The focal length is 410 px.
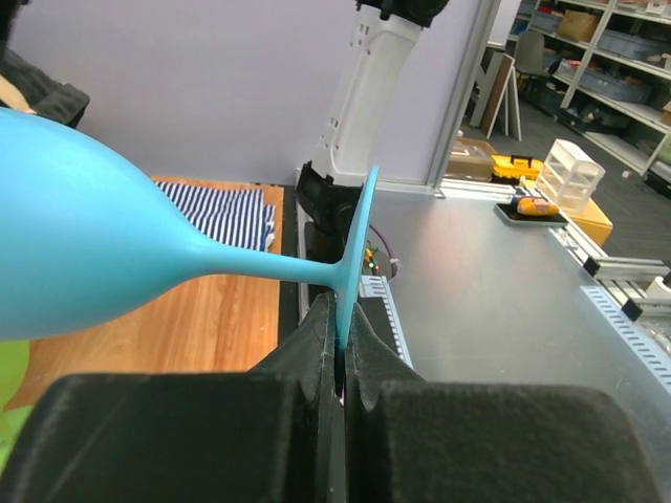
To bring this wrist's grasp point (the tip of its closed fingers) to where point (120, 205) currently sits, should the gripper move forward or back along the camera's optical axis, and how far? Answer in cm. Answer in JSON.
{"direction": "back", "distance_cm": 2.6}

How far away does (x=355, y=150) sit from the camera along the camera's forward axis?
0.487m

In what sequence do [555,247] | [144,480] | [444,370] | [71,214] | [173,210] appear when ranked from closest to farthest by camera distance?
1. [144,480]
2. [71,214]
3. [173,210]
4. [444,370]
5. [555,247]

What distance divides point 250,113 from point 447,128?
39.0 cm

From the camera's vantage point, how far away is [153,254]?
0.127m

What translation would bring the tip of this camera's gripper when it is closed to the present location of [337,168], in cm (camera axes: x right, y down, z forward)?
(-0.5, -12.2, 34.0)

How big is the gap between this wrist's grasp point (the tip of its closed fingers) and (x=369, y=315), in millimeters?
400

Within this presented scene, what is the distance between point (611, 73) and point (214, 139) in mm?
5323

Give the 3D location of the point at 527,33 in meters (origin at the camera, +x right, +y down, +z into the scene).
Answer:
(2.281, -2.729, 4.966)

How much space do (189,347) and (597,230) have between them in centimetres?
215.2

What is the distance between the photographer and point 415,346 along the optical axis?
0.516 m

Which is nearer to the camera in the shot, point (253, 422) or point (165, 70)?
point (253, 422)

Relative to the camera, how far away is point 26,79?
565mm

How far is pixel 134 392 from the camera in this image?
33mm

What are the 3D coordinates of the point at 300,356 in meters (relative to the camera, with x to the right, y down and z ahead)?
(-0.009, 0.022, 0.088)

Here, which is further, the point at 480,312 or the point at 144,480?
the point at 480,312

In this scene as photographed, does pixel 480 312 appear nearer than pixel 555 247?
Yes

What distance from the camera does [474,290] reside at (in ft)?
2.060

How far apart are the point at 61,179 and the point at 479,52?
2.580 ft

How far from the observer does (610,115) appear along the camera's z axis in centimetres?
445.6

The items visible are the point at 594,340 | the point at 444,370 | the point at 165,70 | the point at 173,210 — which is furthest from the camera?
the point at 165,70

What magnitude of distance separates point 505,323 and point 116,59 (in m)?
0.766

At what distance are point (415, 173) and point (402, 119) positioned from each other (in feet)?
0.416

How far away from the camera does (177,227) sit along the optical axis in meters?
0.133

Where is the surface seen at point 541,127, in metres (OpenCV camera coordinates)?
(2.305, -1.479, 4.692)

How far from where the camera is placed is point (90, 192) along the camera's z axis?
12.0cm

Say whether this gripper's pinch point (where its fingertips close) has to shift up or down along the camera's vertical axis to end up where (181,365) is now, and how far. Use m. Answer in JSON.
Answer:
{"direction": "down", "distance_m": 0.100}
